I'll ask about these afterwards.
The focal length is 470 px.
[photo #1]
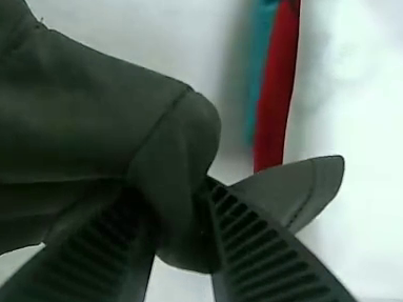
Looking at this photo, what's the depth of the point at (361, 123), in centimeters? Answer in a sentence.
Seen from the camera, the point at (361, 123) lies at a depth of 18.7 centimeters.
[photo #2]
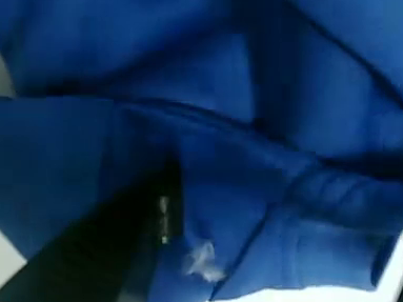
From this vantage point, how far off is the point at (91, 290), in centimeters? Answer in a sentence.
The point at (91, 290) lies at roughly 8.9 centimeters from the camera.
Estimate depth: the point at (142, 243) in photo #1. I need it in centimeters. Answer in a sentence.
The camera sees the point at (142, 243) in photo #1 at a depth of 10.8 centimeters.
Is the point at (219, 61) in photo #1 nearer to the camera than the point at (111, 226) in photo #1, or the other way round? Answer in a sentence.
Looking at the point at (111, 226) in photo #1 and the point at (219, 61) in photo #1, the camera sits closer to the point at (111, 226) in photo #1.
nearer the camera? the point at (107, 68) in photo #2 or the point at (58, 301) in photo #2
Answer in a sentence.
Of the point at (107, 68) in photo #2 and the point at (58, 301) in photo #2, the camera is closer to the point at (58, 301) in photo #2.
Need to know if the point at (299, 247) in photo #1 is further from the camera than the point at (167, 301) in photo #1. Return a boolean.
False
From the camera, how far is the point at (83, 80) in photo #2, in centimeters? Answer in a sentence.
From the lens, the point at (83, 80) in photo #2 is about 11.6 centimeters away.
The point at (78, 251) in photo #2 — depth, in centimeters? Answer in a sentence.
The point at (78, 251) in photo #2 has a depth from the camera of 9.7 centimeters.
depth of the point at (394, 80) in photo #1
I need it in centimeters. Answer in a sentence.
The point at (394, 80) in photo #1 lies at roughly 19.3 centimeters from the camera.
